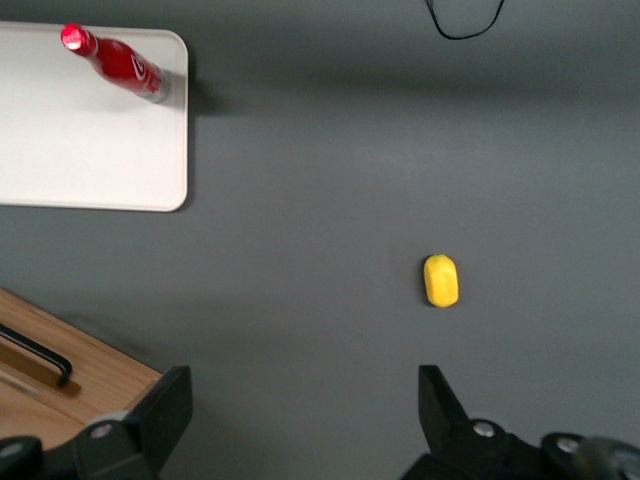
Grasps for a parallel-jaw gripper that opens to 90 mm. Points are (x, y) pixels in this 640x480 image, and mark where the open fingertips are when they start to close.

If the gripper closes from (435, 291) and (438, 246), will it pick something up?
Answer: No

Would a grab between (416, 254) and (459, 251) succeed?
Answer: No

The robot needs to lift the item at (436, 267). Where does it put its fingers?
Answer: [[417, 281], [458, 277]]

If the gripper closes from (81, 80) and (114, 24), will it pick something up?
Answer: Yes

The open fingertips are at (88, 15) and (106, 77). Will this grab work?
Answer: Yes

